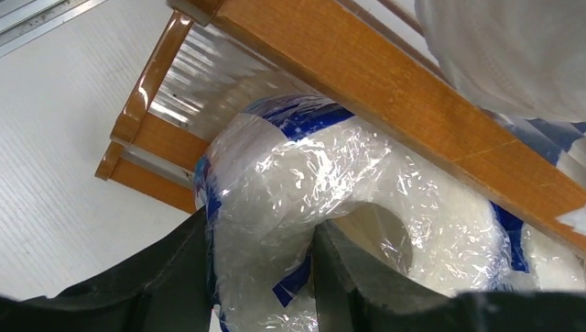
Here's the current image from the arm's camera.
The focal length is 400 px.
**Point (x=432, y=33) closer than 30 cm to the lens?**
yes

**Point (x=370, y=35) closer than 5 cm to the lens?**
no

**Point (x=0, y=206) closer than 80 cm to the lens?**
yes

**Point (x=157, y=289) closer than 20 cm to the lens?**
yes

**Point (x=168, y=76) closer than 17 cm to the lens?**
no

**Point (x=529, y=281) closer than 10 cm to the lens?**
no

